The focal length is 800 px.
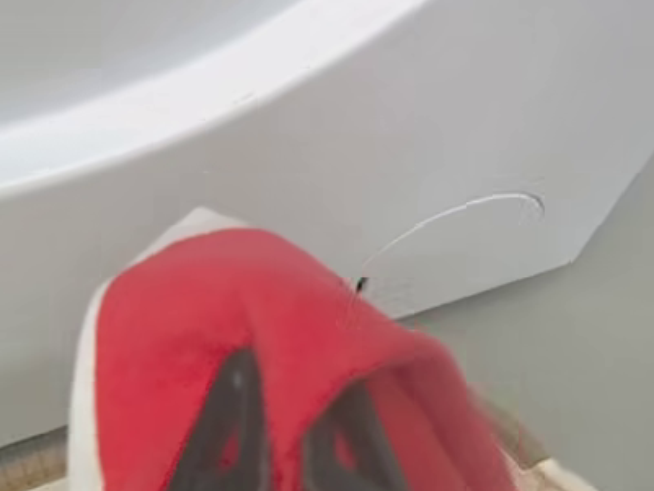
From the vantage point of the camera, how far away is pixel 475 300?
0.53 m

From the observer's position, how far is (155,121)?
27.5cm

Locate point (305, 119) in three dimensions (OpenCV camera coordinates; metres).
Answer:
(-0.008, -0.044, 0.293)

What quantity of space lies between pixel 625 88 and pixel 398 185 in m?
0.11

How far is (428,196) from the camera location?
0.38 m

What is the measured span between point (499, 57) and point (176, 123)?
12.3 cm

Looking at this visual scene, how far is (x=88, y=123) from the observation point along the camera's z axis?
0.890 ft

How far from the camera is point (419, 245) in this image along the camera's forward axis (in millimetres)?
411

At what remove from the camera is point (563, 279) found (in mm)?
552

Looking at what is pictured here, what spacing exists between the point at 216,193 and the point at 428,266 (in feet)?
0.54

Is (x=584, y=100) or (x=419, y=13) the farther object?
(x=584, y=100)

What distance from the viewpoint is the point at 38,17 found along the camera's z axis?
242 mm

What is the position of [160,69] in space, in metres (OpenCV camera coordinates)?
(-0.056, -0.058, 0.273)

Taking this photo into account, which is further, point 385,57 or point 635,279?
point 635,279

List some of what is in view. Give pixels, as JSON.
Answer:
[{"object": "red garment", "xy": [310, 328]}]

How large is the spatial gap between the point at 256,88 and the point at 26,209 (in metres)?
0.09

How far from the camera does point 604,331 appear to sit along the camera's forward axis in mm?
532
